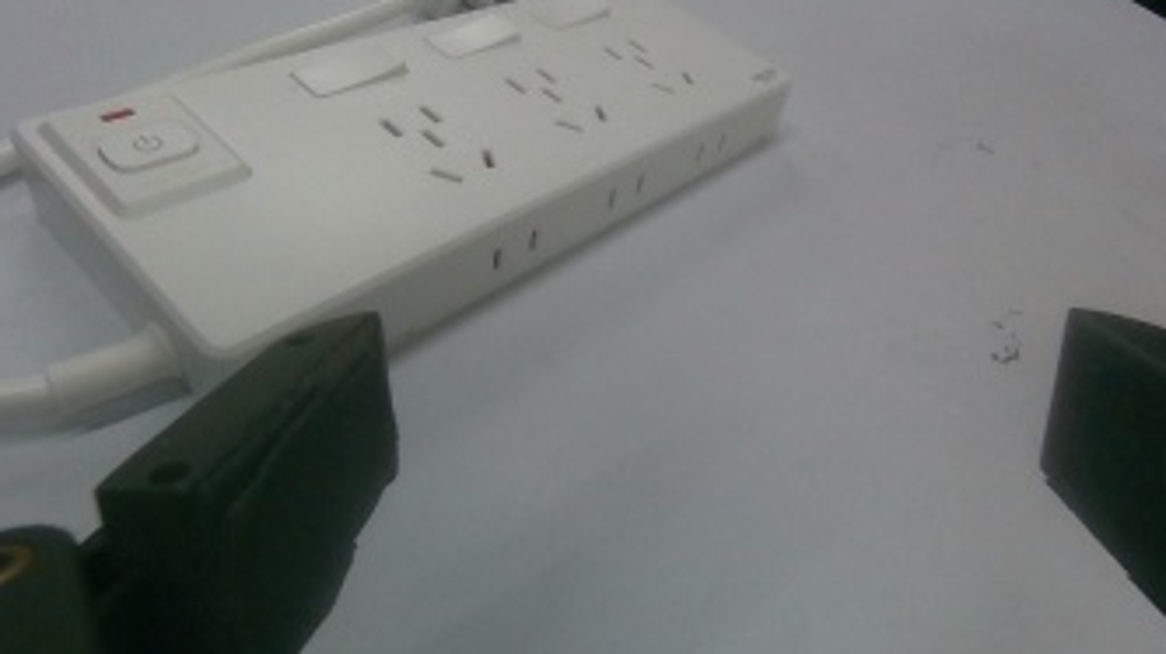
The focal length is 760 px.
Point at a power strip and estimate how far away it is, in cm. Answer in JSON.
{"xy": [362, 176], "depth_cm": 18.4}
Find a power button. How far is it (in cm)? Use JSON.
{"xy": [141, 148], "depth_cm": 16.9}
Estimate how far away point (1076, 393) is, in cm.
8.8
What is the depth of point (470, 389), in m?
0.18
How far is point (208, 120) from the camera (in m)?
0.18
